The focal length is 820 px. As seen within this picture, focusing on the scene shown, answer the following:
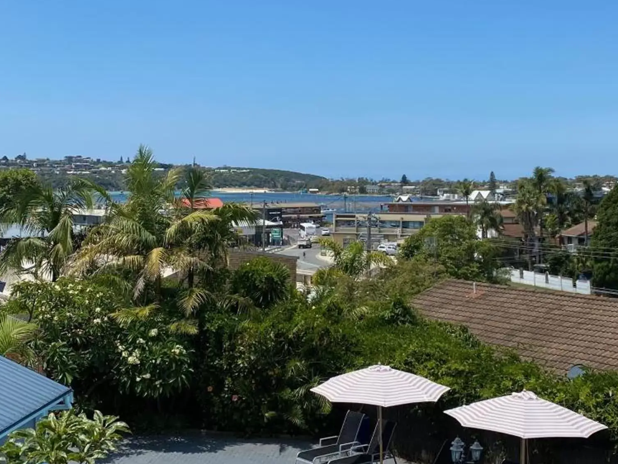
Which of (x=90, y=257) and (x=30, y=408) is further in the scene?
(x=90, y=257)

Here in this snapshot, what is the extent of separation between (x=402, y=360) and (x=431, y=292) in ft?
22.0

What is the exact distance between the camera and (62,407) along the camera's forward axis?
1088 cm

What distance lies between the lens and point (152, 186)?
17215 mm

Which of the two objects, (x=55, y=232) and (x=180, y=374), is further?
(x=55, y=232)

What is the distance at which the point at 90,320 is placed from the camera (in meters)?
15.3

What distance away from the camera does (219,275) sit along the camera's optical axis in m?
16.9

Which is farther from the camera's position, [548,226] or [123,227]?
[548,226]

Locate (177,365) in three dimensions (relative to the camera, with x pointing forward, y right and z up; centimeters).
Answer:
(1517, -240, -241)

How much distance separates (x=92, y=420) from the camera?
14.5 ft

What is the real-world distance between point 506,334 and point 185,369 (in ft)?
21.7

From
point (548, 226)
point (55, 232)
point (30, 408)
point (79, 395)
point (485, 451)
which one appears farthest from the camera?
point (548, 226)

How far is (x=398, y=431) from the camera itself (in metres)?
14.4

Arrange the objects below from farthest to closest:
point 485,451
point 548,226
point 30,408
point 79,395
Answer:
point 548,226 > point 79,395 > point 485,451 > point 30,408

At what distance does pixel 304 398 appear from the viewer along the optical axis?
49.3 ft

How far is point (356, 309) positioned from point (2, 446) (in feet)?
43.6

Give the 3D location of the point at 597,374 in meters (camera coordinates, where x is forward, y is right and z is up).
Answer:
(12.11, 4.16, -2.03)

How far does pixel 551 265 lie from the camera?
63.9 m

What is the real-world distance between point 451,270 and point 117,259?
99.4 feet

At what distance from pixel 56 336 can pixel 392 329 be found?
6.24 metres

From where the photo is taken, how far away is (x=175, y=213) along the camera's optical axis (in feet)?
56.9

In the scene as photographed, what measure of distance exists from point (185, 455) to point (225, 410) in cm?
134

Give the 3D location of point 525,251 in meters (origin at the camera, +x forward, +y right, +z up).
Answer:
(67.77, 17.73, -1.56)
